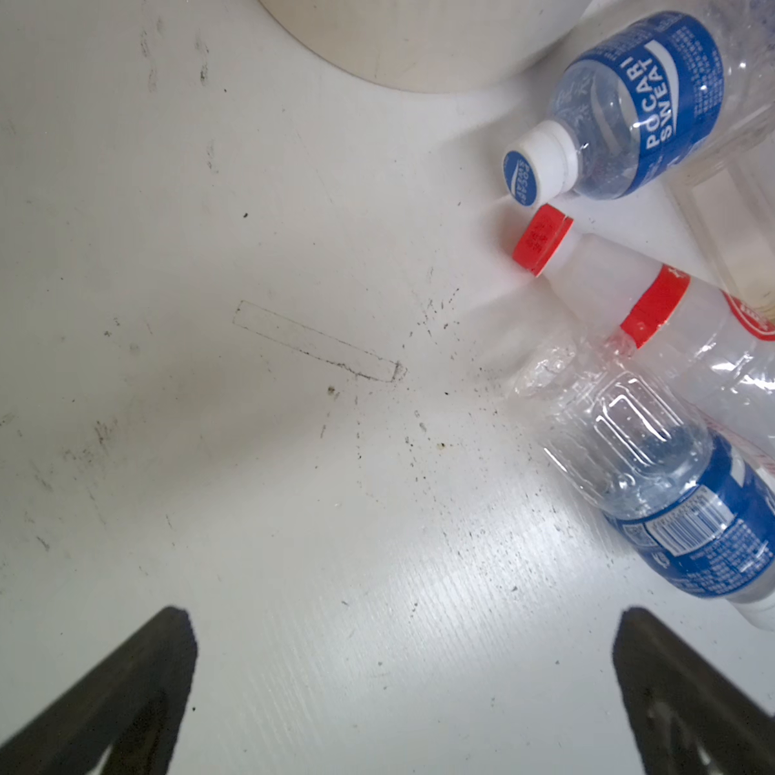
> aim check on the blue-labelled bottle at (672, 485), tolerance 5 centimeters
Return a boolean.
False
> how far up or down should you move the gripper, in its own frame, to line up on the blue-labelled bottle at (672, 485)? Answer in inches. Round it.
down: 1
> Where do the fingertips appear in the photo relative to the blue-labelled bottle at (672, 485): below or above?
Below
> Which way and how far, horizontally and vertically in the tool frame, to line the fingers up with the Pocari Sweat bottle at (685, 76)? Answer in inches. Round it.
right: 5, up: 5
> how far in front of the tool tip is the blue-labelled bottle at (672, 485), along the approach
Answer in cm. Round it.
8
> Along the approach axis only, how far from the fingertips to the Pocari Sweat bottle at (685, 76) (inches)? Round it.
6
